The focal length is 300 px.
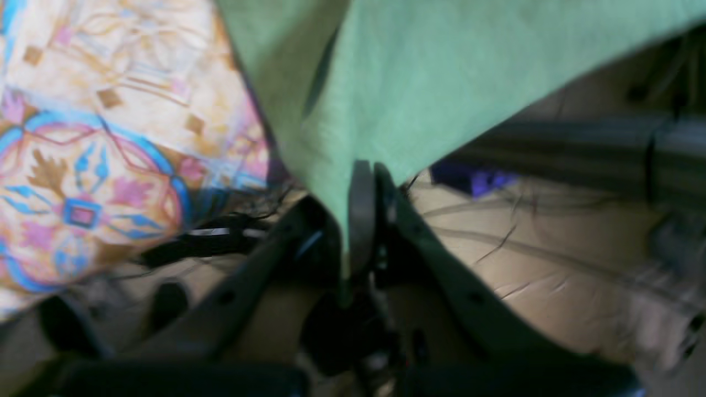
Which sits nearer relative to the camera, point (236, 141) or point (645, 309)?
point (236, 141)

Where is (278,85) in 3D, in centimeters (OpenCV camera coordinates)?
(-3.5, -5.1, 13.3)

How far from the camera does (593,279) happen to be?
1502 mm

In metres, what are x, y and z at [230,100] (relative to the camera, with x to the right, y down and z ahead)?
(-0.060, -0.048, 0.141)

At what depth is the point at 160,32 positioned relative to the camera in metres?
0.125

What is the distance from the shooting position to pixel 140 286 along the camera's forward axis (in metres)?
0.794

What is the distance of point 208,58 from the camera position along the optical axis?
0.134m

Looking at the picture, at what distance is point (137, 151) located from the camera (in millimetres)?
133

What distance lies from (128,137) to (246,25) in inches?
2.85

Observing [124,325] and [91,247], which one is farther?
[124,325]

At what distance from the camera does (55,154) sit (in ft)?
0.407

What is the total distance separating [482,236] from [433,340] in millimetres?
1262

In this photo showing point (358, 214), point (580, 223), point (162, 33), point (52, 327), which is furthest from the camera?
point (580, 223)

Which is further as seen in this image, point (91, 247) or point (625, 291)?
point (625, 291)

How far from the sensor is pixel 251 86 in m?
0.142

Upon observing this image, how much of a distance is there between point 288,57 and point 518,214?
1328mm

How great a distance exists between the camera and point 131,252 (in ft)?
0.477

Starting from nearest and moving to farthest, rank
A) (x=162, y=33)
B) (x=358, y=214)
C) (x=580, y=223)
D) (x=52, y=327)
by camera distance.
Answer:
1. (x=358, y=214)
2. (x=162, y=33)
3. (x=52, y=327)
4. (x=580, y=223)

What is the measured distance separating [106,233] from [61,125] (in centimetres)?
4.9

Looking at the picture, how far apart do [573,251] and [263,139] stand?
65.65 inches

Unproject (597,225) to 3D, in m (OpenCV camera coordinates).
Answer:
(1.136, 0.114, 1.412)

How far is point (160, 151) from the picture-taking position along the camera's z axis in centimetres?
13.6
